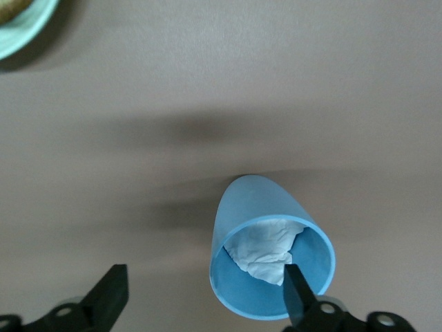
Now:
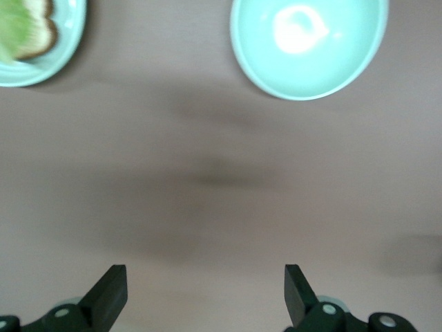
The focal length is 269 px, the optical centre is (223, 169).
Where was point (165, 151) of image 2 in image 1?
[232, 103]
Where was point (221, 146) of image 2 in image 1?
[310, 72]
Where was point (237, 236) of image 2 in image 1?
[357, 202]
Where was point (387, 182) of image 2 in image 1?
out of view
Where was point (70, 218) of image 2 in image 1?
[123, 246]
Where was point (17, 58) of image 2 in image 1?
out of view
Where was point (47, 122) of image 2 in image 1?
[58, 112]
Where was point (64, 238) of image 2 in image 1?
hidden
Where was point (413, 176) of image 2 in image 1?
out of view
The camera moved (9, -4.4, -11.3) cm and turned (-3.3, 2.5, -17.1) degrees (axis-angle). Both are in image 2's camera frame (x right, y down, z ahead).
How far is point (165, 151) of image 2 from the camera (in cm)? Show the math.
Same point in image 1: (232, 103)
Lens distortion: small
With the camera's turn undone = (232, 103) rotated by (3.3, -2.5, 17.1) degrees = (242, 91)
Shift in x = 242 − 165 = 77 px
Pixels from centre = 242 − 223 = 19 px
Depth = (focal length × move right − pixels from centre × move ahead) ÷ shift = (269 × 9 − 19 × (-11.3)) ÷ 77 = (2421 − (-214.7)) ÷ 77 = 2635.7 ÷ 77 = 34.2 cm
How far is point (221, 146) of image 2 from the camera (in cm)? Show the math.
Same point in image 1: (310, 72)
Lens distortion: small
With the camera's turn undone = (310, 72) rotated by (3.3, -2.5, 17.1) degrees = (326, 85)
Shift in x = 326 − 221 = 105 px
Pixels from centre = 326 − 223 = 103 px
Depth = (focal length × move right − pixels from centre × move ahead) ÷ shift = (269 × 9 − 103 × (-11.3)) ÷ 105 = (2421 − (-1163.9)) ÷ 105 = 3584.9 ÷ 105 = 34.1 cm
